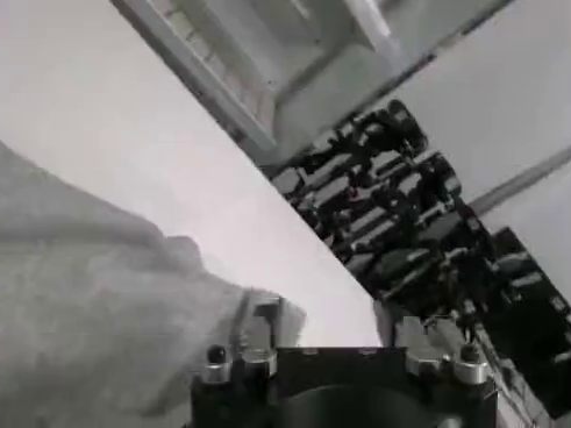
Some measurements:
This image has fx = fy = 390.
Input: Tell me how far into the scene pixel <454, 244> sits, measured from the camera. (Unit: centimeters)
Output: 140.9 cm
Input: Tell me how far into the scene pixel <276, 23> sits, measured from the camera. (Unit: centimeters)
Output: 116.0 cm
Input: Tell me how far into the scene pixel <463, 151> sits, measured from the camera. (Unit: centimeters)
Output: 165.6 cm
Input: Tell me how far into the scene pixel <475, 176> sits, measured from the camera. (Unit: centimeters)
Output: 173.4 cm
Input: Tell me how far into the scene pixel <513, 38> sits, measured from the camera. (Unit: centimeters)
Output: 139.3 cm
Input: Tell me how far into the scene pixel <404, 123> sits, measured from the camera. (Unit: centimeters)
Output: 108.4 cm
